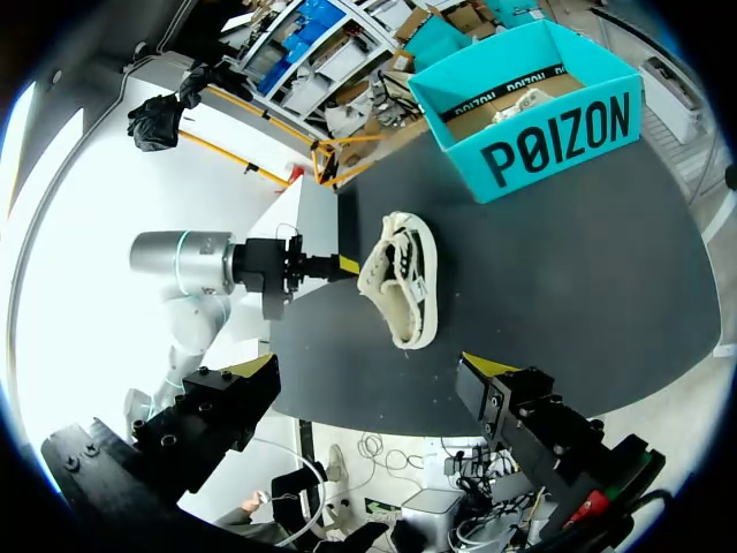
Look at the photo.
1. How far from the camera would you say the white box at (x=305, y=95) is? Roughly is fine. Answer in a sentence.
The depth of the white box at (x=305, y=95) is 5 feet.
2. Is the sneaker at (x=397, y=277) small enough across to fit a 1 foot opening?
Yes.
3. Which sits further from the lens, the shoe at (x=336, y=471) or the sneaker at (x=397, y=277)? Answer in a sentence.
Measured from the camera, the farther of the sneaker at (x=397, y=277) and the shoe at (x=336, y=471) is the shoe.
